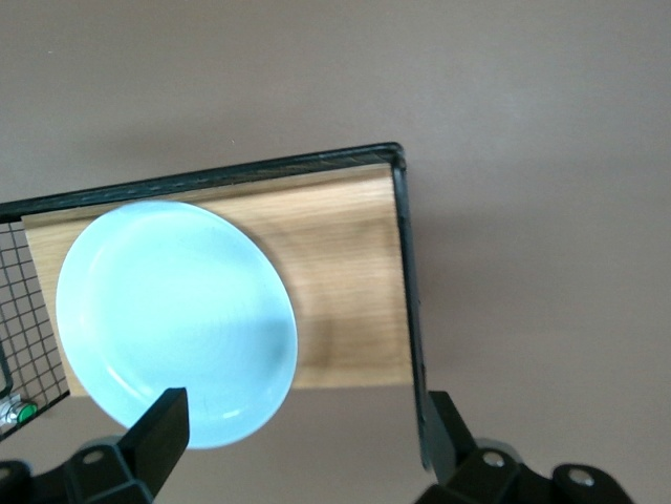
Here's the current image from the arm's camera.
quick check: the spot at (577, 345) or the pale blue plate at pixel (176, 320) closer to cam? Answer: The pale blue plate at pixel (176, 320).
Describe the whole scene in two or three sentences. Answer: A pale blue plate sits over a light wood-grain board with a black frame along its edges, against a plain greyish-brown surface. Black wire mesh and a small item with a green end are partly visible at the left. Two black gripper fingers reach in from the bottom of the view.
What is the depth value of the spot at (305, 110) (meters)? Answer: About 0.414 meters.
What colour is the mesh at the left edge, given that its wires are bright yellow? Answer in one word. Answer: Black
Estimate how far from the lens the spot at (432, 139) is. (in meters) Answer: About 0.399 meters.
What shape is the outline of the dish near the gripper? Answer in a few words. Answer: Round, like a circle
